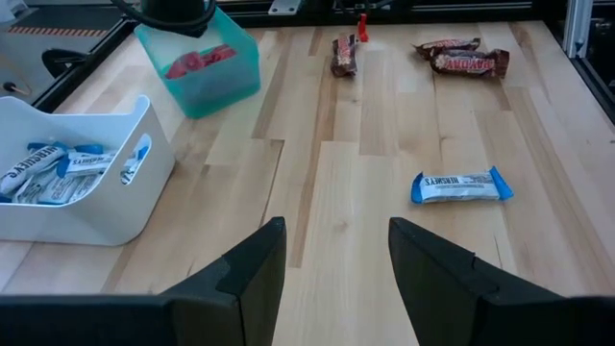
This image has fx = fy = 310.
Quick one: the spot at 100,173 or the spot at 31,287, which is farther out from the camera? Return JSON.
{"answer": "spot at 100,173"}
Quick one: the spot at 125,118 or the spot at 445,286, which is farther out from the camera? Return JSON.
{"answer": "spot at 125,118"}
Quick one: the spot at 479,265 or the spot at 283,81, which is farther out from the camera? Return JSON.
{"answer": "spot at 283,81"}
Find the distance between the spot at 416,147 and the camera. Use mm. Return JSON.
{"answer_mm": 343}
What's the spatial distance between the spot at 445,286 and the spot at 31,287? Use mm. Return JSON.
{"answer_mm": 362}
